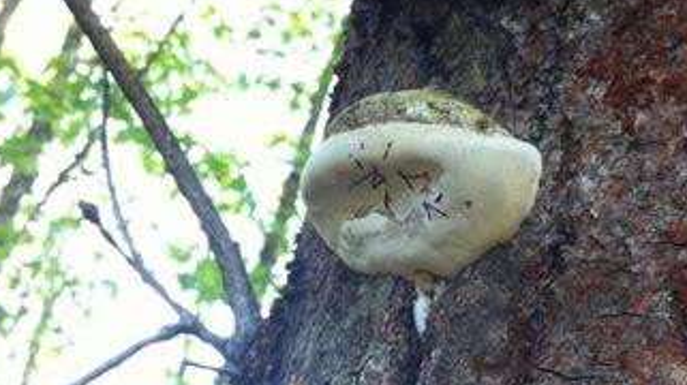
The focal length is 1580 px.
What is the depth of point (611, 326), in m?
0.938
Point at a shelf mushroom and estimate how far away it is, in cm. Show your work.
Pixel: (418, 187)
Opposite edges: (302, 191), (538, 180)
Span in pixels = √((538 − 302)² + (191 − 180)²) = 236 px
Actual span ≈ 15.1 cm
Distance from the camera = focal length × actual span / span in pixels = 1580 × 15.1 / 236 = 101.1 cm
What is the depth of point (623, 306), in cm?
94.1
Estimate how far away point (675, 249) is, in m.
0.947
